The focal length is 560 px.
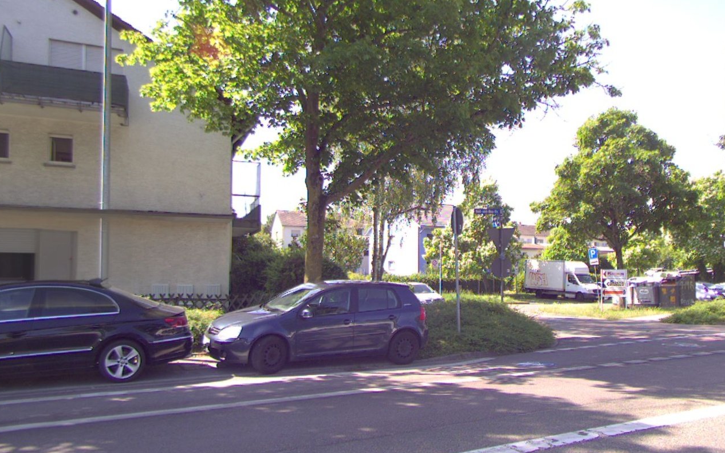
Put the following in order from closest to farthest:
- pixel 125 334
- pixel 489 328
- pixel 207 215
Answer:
1. pixel 125 334
2. pixel 489 328
3. pixel 207 215

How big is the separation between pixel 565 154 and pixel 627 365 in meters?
20.4

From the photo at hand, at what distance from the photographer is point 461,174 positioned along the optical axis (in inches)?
884

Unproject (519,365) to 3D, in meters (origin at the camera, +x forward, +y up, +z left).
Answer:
(9.24, -2.26, -2.64)

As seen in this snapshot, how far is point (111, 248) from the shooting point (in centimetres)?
1753

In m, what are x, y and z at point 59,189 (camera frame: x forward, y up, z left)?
(17.19, 1.01, 8.88)

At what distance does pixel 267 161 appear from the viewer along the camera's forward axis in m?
16.0

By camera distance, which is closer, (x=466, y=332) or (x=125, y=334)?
(x=125, y=334)

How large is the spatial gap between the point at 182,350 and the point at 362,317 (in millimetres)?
3054

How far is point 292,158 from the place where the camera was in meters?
16.2

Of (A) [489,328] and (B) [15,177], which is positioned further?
(B) [15,177]

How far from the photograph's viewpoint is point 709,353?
10.3 m

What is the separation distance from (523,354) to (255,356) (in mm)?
5265

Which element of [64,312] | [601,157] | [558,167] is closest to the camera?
[64,312]

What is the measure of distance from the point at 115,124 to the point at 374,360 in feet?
39.6

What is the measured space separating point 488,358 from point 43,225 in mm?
13603

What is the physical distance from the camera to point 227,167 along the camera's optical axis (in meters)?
19.2

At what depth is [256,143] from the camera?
15378 millimetres

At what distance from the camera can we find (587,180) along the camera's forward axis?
29.7 meters

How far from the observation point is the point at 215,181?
18679 millimetres

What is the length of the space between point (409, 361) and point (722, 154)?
69.2 ft

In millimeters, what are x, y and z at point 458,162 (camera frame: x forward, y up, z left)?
(23024, 2511, -3975)

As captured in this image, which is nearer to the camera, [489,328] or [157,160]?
[489,328]
